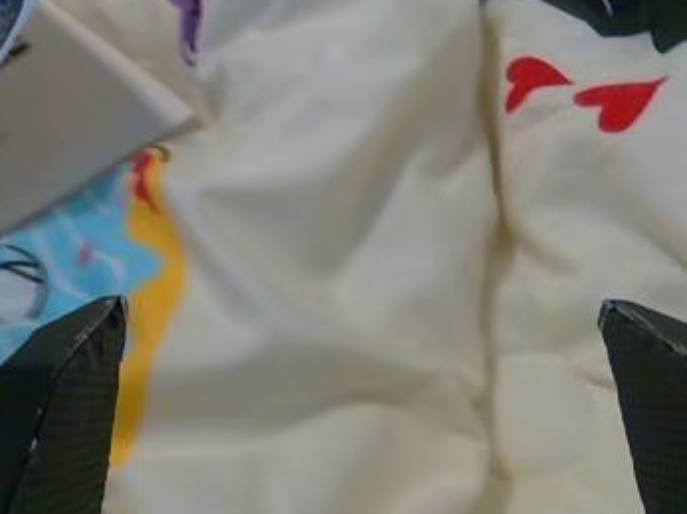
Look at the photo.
**distance camera the spot at (230, 143)
Use centimeters.**
25 cm.

**What's the range from the camera to the spot at (234, 511)? Use centimeters.**
18 cm.

**Depth to the spot at (284, 58), please. Use centimeters.**
26 cm.

**Which is farther from the spot the photo was taken from, the spot at (404, 416) or the spot at (420, 196)?**
The spot at (420, 196).

**Which one is more distant from the lens: the spot at (167, 414) or the spot at (478, 176)?**
The spot at (478, 176).

**How far does the spot at (420, 196) sit from the spot at (167, 414)? Use centimeters.**
10 cm.

